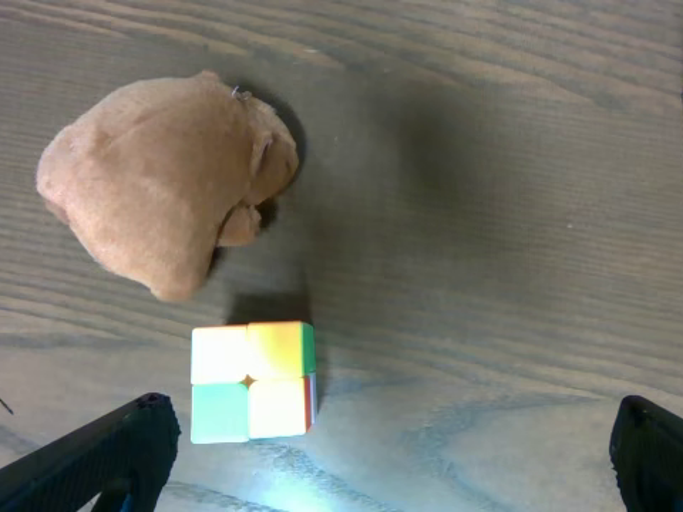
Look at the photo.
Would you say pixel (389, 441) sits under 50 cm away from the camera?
yes
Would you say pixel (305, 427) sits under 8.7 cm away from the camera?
no
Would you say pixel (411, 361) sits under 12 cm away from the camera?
no
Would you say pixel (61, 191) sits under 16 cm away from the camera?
no
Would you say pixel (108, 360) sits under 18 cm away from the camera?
no
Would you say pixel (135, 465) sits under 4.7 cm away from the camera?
no
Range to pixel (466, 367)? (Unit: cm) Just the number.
25.2
